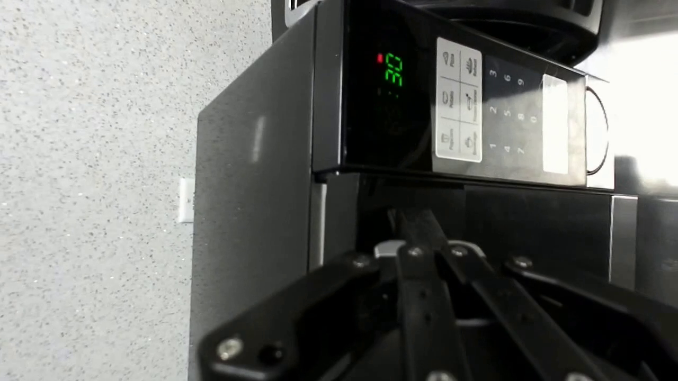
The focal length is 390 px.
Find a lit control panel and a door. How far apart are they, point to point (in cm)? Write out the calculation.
Lit control panel: pixel (477, 106), depth ~ 22.9 cm
Door: pixel (534, 227), depth ~ 24.7 cm
Gap in the image plane ~ 8.4 cm
Depth gap = 24.7 - 22.9 = 1.8 cm
Distance = sqrt(gap in the image plane**2 + depth gap**2) = sqrt(8.4**2 + 1.8**2) = 8.6 cm
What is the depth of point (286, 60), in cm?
23.6
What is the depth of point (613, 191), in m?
0.32
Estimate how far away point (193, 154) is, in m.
0.64
